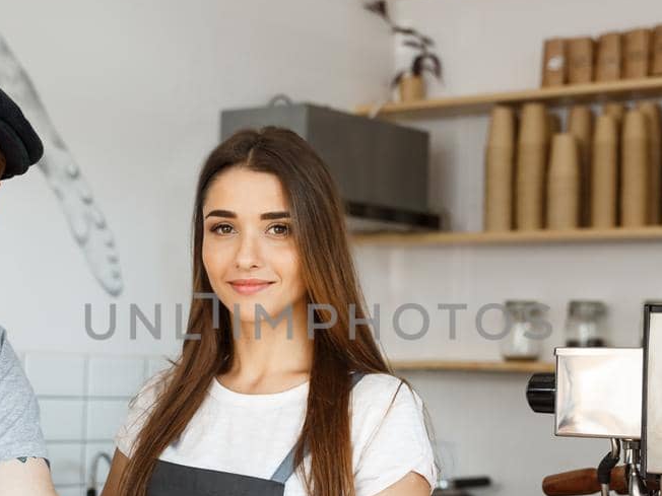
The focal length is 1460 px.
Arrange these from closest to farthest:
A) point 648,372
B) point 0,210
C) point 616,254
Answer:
point 648,372 → point 0,210 → point 616,254

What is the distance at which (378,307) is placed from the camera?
16.3ft

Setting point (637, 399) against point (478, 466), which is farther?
point (478, 466)

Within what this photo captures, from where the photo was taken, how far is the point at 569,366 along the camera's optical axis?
1.75 metres

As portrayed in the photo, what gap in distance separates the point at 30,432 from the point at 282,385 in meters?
0.44

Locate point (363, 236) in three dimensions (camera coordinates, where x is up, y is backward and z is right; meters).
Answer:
(0.04, -4.92, 0.11)

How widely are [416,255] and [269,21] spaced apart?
982 millimetres

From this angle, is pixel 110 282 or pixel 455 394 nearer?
pixel 110 282

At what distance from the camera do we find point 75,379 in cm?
386

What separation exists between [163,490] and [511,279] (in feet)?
9.25

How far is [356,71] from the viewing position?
4957mm

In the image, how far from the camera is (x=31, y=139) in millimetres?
1868

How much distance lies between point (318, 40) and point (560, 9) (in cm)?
79

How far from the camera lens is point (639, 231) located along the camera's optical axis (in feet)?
14.0

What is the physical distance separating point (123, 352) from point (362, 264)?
1188 millimetres

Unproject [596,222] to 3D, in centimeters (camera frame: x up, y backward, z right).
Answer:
(8, -442, 80)

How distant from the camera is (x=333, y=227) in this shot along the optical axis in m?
2.21

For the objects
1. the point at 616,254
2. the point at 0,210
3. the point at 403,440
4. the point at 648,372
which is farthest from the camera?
the point at 616,254

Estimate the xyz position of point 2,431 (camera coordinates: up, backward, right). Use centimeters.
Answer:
(-23, -186, -42)

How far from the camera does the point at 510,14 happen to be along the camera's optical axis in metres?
4.88

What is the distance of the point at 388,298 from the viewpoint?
5027 millimetres

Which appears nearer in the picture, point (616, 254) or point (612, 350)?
point (612, 350)

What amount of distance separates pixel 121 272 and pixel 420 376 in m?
1.30
